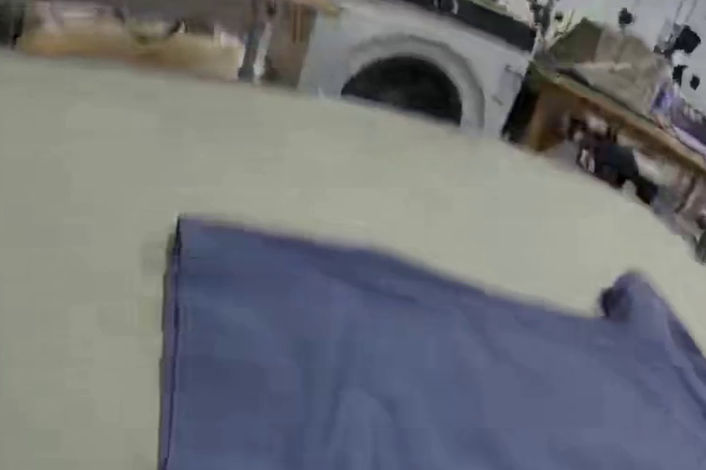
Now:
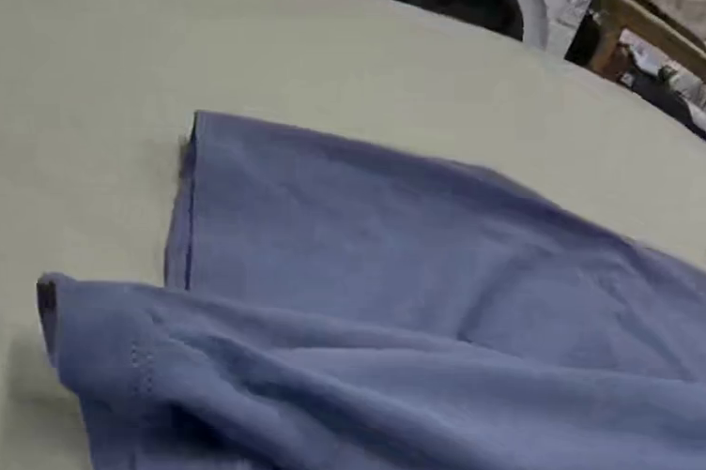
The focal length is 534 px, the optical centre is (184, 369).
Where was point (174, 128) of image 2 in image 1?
[160, 226]
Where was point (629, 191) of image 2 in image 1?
[526, 255]
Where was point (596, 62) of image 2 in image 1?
[531, 133]
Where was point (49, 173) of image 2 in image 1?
[78, 261]
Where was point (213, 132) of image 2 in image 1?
[195, 234]
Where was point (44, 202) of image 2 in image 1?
[77, 281]
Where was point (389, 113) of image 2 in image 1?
[320, 210]
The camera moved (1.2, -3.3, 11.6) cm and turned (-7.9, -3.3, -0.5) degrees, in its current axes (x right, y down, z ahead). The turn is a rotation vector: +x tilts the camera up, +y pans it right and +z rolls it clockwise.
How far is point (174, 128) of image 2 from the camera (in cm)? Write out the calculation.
Match in image 1: (160, 226)
Lens distortion: too large to triangulate
Estimated depth ~ 27.8 cm
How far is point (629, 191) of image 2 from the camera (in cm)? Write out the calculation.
Match in image 1: (526, 255)
Lens distortion: too large to triangulate
Estimated depth ~ 36.9 cm
